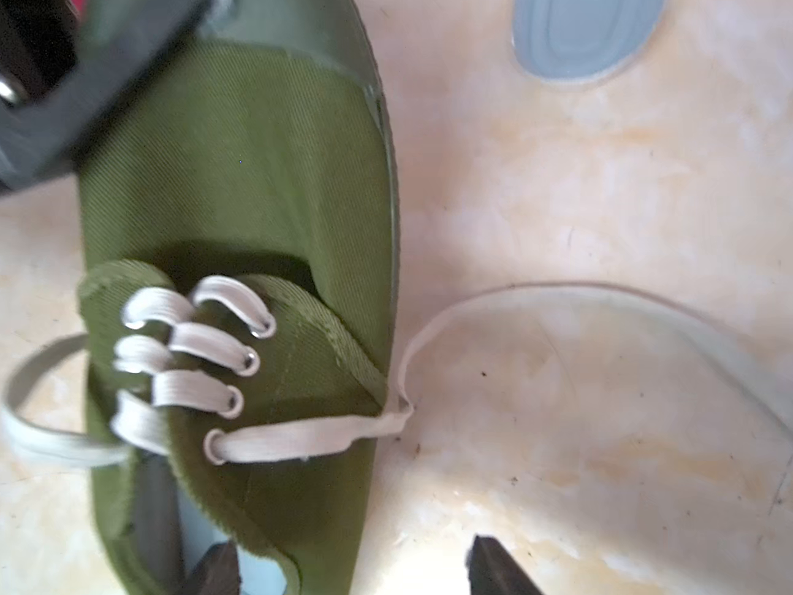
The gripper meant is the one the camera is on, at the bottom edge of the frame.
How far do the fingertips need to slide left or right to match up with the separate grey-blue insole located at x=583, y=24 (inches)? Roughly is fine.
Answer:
4 inches right
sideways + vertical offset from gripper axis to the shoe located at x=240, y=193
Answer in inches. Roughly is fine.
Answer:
1 inch left, 3 inches up
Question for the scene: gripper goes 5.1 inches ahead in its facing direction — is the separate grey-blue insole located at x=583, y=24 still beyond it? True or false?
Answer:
true
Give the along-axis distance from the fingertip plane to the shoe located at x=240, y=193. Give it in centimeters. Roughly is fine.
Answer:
8 centimeters
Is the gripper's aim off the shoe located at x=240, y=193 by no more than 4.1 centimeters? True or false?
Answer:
false
